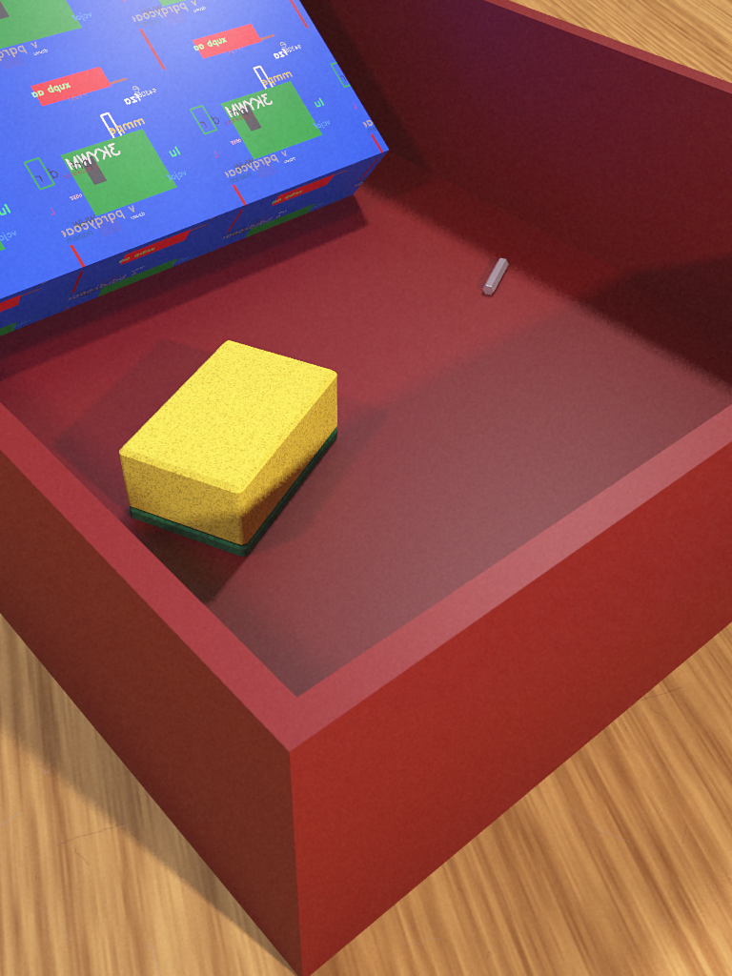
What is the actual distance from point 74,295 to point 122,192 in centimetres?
6.0

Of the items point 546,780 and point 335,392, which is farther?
point 335,392

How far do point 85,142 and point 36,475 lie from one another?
306mm

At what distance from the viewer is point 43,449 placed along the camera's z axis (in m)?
0.328

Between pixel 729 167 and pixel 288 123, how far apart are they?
0.241 m

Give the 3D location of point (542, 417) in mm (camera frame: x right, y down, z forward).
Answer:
(85, -34, 529)

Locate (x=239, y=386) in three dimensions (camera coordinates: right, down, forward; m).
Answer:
(-0.055, -0.044, 0.481)

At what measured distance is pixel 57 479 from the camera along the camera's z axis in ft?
1.044

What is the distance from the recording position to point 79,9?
58.6 cm

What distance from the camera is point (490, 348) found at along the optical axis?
57.1cm

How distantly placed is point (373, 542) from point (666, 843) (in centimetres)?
16.8

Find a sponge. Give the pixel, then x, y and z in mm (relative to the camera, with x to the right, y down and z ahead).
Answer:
(231, 447), at (-55, -17, 451)

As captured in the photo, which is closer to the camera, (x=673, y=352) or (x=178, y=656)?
(x=178, y=656)

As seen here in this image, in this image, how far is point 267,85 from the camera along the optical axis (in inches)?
24.55

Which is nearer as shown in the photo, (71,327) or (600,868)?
(600,868)

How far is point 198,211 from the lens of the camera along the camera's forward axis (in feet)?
1.912

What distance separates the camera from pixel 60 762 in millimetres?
387

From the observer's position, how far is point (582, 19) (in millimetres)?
933
